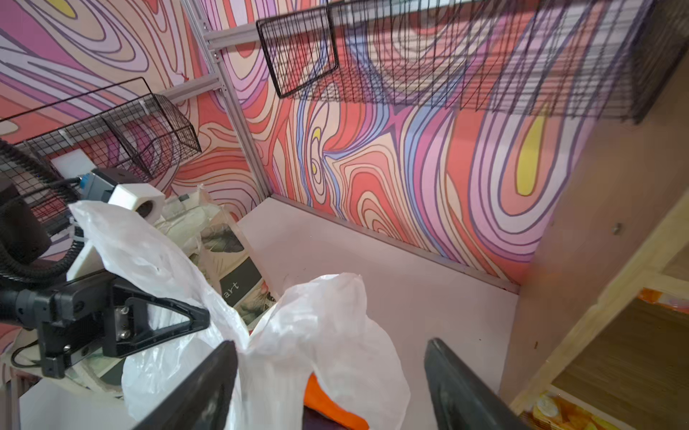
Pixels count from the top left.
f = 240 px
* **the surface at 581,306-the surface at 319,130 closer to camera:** surface at 581,306
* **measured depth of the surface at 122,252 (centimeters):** 15.5
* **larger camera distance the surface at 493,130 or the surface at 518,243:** surface at 518,243
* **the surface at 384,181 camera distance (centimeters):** 56.6
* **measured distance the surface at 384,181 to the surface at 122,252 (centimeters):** 49.5
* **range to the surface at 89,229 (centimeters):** 14.4
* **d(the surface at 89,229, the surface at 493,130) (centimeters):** 48.4
